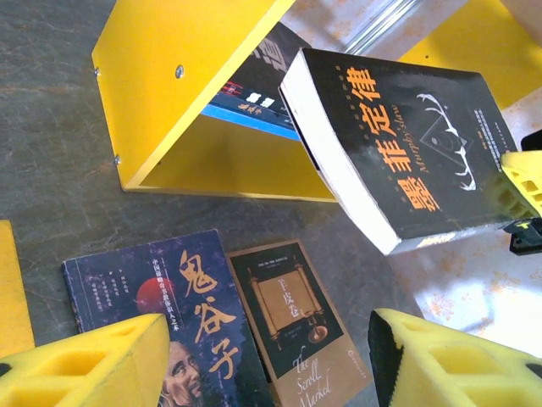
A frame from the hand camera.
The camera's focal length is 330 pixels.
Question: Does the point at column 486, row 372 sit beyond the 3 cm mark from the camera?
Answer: yes

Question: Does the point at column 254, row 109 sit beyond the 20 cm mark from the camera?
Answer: yes

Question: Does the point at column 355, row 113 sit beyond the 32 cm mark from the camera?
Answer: no

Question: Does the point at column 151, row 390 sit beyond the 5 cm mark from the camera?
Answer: yes

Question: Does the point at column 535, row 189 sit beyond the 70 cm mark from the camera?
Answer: no

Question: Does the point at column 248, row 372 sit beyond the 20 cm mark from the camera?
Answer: yes

